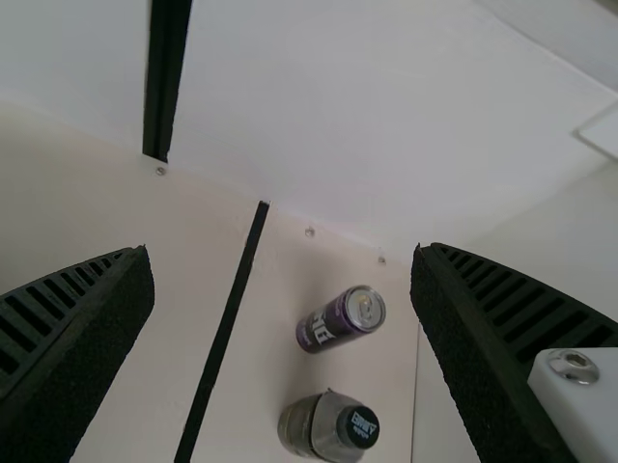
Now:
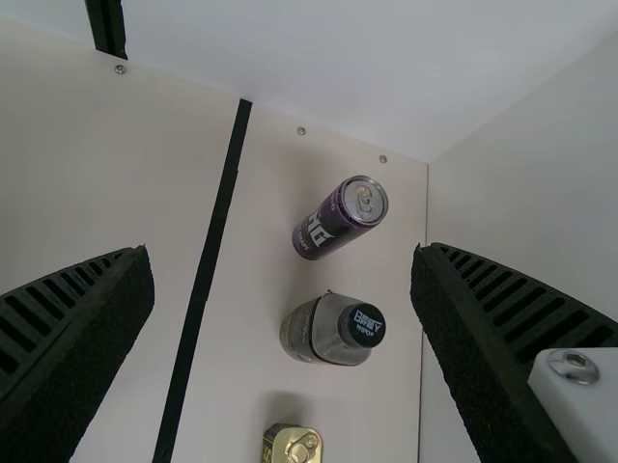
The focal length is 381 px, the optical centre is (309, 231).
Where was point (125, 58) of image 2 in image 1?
[165, 161]
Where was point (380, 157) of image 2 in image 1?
[379, 259]
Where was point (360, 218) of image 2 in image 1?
[360, 324]
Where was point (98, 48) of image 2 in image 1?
[144, 153]
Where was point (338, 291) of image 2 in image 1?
[337, 390]
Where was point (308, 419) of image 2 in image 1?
out of view
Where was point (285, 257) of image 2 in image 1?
[288, 349]
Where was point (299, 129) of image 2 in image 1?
[308, 231]
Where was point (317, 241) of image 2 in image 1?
[319, 339]
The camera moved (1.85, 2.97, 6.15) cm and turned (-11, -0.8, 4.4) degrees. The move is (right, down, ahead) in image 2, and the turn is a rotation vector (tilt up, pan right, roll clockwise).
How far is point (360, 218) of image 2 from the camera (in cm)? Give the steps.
Same point in image 1: (360, 324)
Lens distortion: small
With the camera's turn undone = (360, 324) rotated by (11, 0.8, -4.4) degrees = (368, 245)
Shift in y = 245 − 218 = 27 px
Pixels from centre = 245 − 231 = 14 px
Depth = (focal length × move down − pixels from centre × move ahead) ÷ shift = (381 × 2.97 − 14 × 6.15) ÷ 27 = (1131.57 − 86.1) ÷ 27 = 1045.47 ÷ 27 = 38.7 cm
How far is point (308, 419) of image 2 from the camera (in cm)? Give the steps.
Same point in image 1: out of view, so can't triangulate
Depth by eye ≈ 44.6 cm
